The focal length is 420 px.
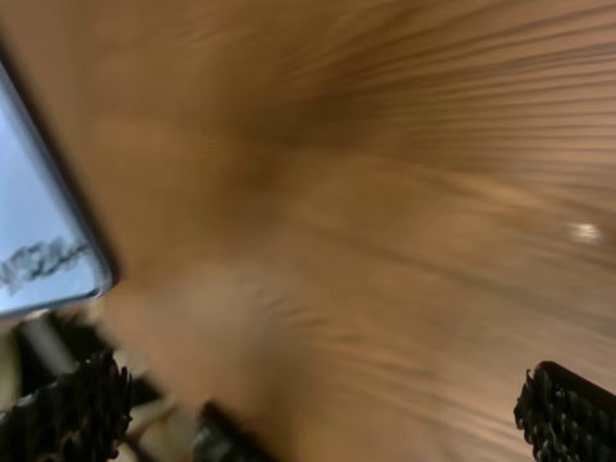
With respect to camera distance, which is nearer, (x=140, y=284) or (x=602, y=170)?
(x=602, y=170)

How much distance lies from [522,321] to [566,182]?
0.10 meters

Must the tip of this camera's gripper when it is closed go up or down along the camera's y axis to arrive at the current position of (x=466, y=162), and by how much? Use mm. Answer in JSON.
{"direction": "up", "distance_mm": 85}

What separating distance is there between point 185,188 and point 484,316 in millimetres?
427

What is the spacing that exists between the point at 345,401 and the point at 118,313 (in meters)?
0.55

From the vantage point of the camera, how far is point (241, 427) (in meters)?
0.55

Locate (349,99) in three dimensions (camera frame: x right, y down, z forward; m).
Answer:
(0.038, -0.117, 0.367)

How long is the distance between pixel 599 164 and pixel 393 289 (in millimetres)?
180

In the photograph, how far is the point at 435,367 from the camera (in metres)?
0.33

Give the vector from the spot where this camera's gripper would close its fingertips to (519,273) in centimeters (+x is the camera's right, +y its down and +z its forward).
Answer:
(14.1, -0.5, 18.5)

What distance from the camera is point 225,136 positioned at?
1.651 ft

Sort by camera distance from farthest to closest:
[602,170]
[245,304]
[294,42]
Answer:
[245,304]
[294,42]
[602,170]

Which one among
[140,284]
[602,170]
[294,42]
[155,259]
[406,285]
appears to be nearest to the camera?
[602,170]

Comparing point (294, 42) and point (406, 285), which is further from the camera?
point (294, 42)

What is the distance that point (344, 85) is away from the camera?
0.37 meters

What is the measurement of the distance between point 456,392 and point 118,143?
2.125 ft

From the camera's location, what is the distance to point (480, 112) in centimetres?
28.6

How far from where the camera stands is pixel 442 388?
332 mm

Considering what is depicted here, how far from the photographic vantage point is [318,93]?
15.42 inches

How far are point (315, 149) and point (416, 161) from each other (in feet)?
0.37

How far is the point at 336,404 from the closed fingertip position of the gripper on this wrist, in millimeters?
355

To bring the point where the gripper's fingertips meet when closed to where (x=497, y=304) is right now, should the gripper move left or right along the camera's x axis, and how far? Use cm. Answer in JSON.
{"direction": "right", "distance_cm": 13.1}

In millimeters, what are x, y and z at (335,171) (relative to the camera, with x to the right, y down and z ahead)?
(26, -55, 387)

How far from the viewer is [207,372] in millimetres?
594

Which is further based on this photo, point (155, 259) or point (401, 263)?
point (155, 259)

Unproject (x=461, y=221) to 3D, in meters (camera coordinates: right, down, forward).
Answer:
(0.115, -0.007, 0.305)

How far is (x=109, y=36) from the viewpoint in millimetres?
703
